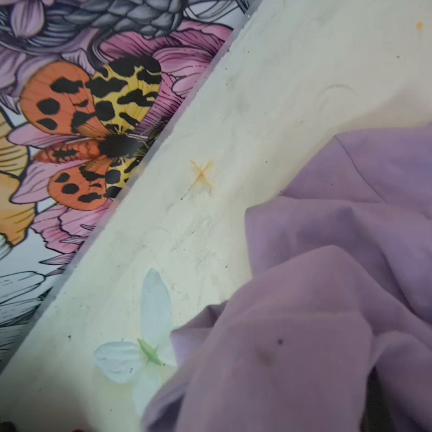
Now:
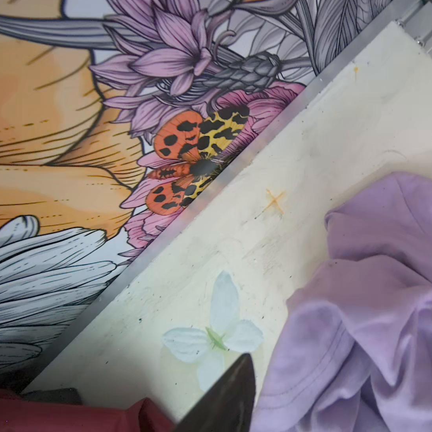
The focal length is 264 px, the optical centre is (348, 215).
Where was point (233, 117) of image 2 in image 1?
[137, 74]
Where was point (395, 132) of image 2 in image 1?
[339, 62]
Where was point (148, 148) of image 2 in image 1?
[16, 118]
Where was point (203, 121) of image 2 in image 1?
[91, 78]
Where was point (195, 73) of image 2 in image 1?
[44, 0]
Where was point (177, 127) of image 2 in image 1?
[51, 87]
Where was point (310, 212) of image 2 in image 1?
[244, 182]
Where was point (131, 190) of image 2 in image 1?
[18, 178]
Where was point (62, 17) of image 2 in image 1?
out of view
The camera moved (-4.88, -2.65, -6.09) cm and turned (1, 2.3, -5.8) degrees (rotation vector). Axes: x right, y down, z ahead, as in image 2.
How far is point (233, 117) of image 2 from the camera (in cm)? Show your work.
In image 1: (137, 74)
Lens distortion: small, but non-square pixels can throw off triangulation
Depth ≈ 26.7 cm
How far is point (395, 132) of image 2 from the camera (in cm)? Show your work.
In image 1: (339, 62)
Lens distortion: small, but non-square pixels can throw off triangulation
Depth ≈ 25.1 cm
